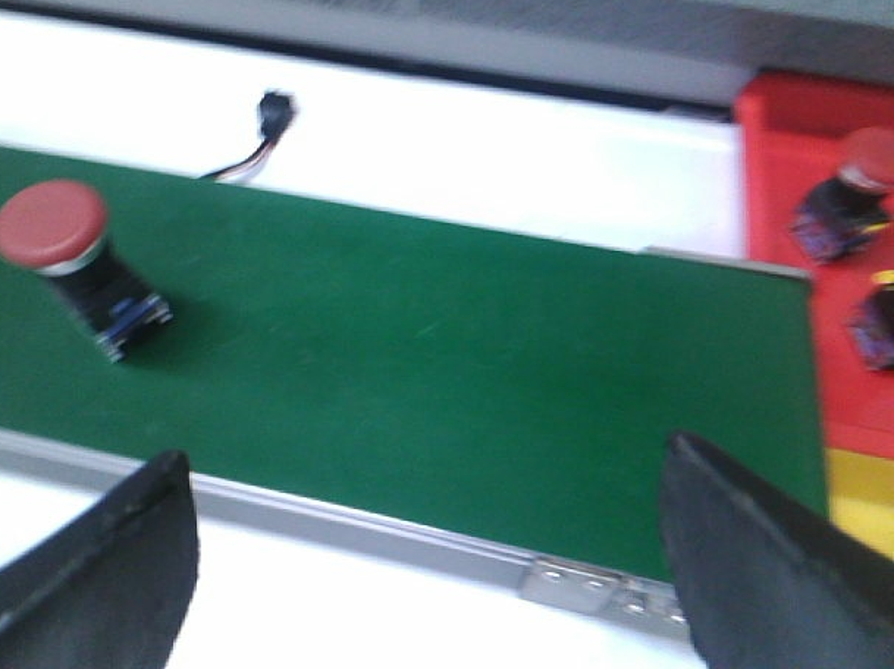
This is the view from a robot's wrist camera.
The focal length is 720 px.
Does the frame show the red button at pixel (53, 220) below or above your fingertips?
The red button at pixel (53, 220) appears above the fingertips in the frame.

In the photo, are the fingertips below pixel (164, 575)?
No.

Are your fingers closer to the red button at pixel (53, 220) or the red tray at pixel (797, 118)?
Of the red button at pixel (53, 220) and the red tray, the one closer to the gripper's fingertips is the red button.

